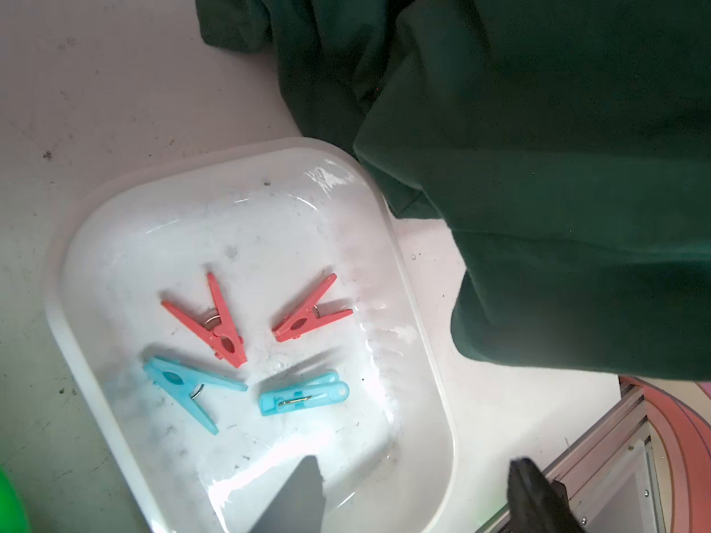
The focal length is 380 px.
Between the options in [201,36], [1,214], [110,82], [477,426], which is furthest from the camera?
[477,426]

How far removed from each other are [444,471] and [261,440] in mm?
126

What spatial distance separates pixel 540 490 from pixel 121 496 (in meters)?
0.245

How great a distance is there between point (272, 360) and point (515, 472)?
20.8 centimetres

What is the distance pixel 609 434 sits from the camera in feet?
1.472

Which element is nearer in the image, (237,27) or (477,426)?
(237,27)

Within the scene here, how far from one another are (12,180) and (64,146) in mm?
28

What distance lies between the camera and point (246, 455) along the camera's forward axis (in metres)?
0.263

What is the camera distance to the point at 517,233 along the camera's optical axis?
128 mm

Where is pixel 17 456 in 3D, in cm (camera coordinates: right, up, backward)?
(-16.5, -8.9, -22.0)

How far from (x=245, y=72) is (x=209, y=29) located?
0.094ft

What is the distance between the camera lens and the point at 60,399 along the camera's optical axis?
22.7 cm

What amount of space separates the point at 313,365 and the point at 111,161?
0.552 feet

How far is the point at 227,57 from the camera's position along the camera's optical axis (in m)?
0.267

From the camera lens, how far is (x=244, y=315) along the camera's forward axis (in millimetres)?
264

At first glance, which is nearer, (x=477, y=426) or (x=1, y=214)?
(x=1, y=214)

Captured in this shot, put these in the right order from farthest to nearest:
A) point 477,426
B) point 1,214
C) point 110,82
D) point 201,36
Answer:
point 477,426 > point 201,36 > point 110,82 > point 1,214

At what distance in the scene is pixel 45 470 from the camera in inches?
8.81

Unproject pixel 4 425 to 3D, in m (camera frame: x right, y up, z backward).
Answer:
(-0.170, -0.073, -0.218)

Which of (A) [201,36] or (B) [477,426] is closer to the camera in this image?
(A) [201,36]

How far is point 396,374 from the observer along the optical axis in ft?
0.940

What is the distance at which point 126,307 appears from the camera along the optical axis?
23.7 centimetres

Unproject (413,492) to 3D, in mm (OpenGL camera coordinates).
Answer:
(43, -151, -272)
